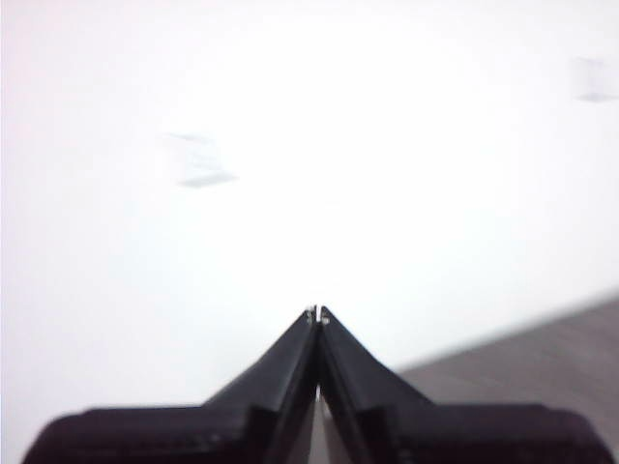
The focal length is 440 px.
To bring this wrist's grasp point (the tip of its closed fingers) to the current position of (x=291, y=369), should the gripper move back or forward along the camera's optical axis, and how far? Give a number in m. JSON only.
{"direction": "back", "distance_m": 0.040}

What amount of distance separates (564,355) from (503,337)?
128 mm

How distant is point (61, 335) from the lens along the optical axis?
77.1cm

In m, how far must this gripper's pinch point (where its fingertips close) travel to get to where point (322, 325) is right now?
0.012

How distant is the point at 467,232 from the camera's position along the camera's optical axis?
910 mm

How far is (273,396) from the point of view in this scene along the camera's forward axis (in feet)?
0.268

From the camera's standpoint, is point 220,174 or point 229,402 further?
point 220,174

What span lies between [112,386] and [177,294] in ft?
0.680

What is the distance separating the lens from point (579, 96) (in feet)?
2.933

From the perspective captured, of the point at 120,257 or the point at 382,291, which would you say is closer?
the point at 120,257

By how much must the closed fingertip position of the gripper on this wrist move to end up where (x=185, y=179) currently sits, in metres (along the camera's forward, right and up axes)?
(0.638, -0.230, 0.121)

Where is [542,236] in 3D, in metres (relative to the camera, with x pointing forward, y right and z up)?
(0.950, 0.485, -0.008)

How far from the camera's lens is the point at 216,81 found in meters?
0.761

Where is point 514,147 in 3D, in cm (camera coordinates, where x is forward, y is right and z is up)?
(88.9, 39.7, 17.2)

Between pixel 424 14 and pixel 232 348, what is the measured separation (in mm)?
723

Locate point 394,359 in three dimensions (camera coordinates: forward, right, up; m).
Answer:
(0.950, 0.167, -0.273)

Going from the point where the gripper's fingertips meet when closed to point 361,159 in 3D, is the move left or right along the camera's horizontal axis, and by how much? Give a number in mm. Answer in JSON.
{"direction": "right", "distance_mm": 85}

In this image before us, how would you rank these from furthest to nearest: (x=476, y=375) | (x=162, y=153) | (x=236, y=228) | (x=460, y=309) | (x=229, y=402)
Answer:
(x=460, y=309)
(x=476, y=375)
(x=236, y=228)
(x=162, y=153)
(x=229, y=402)

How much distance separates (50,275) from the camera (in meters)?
0.749

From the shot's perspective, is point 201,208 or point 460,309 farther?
point 460,309

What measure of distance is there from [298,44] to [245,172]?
0.244m

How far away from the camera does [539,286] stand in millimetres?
979

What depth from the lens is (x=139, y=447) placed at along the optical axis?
5.2 centimetres

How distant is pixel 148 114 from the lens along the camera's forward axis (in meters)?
0.745

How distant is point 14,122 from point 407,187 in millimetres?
687

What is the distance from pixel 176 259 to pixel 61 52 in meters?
0.383

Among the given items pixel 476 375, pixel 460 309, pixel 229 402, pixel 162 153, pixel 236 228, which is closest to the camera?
pixel 229 402
